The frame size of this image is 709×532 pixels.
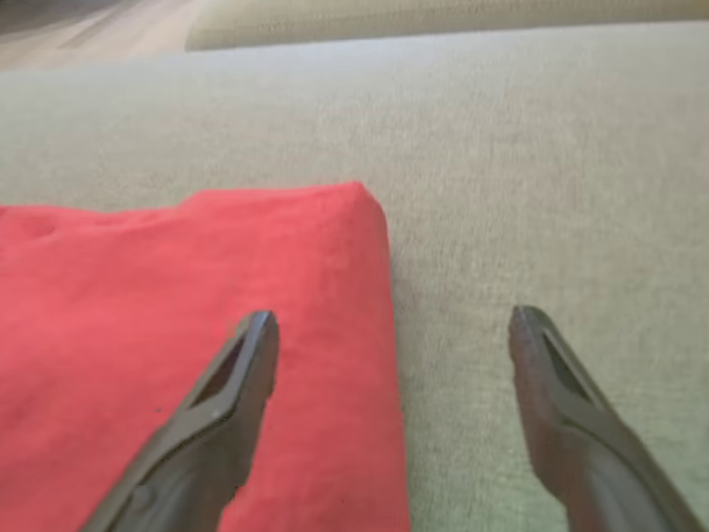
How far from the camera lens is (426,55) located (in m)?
0.344

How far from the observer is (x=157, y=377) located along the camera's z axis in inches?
5.47

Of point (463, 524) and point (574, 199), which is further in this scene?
point (574, 199)

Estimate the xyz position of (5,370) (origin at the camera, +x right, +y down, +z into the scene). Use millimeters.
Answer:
(-88, 27, 148)

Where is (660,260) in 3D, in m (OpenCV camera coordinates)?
(0.099, -0.002, 0.180)

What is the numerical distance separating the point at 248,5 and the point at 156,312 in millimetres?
551

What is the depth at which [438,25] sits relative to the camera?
55.0cm

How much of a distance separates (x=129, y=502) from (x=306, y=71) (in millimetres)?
321

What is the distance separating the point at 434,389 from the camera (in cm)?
16.4

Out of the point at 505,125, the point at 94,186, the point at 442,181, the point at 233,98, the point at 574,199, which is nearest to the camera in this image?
the point at 574,199

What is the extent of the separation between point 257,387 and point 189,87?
31.1cm

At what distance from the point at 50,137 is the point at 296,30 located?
32.1 centimetres

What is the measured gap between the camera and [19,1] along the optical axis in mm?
2372

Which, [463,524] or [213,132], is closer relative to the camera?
[463,524]

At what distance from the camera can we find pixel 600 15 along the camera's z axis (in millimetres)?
514

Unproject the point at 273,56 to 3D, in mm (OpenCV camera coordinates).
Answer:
(-55, -141, 393)

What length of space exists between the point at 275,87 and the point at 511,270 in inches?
8.17

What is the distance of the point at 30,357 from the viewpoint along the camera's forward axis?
149 mm

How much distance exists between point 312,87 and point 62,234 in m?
0.183

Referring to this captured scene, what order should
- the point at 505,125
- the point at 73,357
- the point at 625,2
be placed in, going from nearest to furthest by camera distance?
1. the point at 73,357
2. the point at 505,125
3. the point at 625,2

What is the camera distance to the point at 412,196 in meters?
0.227

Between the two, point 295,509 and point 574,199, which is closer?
point 295,509

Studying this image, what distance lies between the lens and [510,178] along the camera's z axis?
0.225m
